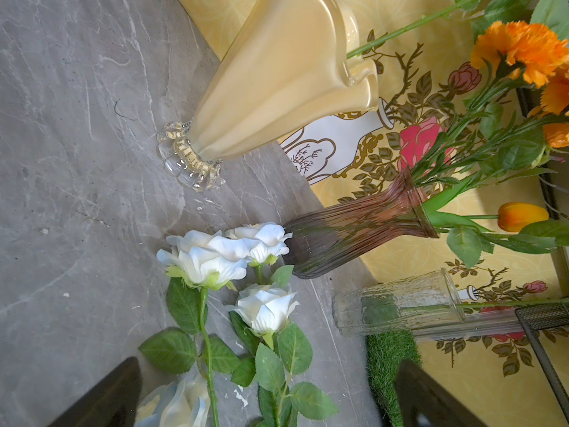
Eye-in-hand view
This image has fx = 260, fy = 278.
[request] Please say whether the green stem at (204, 289) lies to the right of the robot's hand. (Y/N)
[reply] N.
[request] How far to the side of the end effector does the orange-yellow tulip at (519, 214) lie? Reply in plain English.
[reply] The lateral move that lines the hand up with the orange-yellow tulip at (519, 214) is 30.3 centimeters to the right.
[request] How far away along the pointing direction is the pale blue-white rose at (206, 259) from the gripper fingertips? Reply in plain English.
[reply] In the gripper's forward direction, the gap from the tips to the pale blue-white rose at (206, 259) measures 14.6 centimeters.
[request] From the tips of the fingers, how far forward along the approach axis is the orange-yellow tulip at (519, 214)? Reply in plain English.
[reply] Along where the gripper points, the separation between its tips and the orange-yellow tulip at (519, 214) is 21.8 centimeters.
[request] How much more forward travel do the fingers need to be level with the green stem at (204, 289)? Reply in plain English.
[reply] Only counting the approach direction, the green stem at (204, 289) is forward of the fingertip plane by 15.2 centimeters.
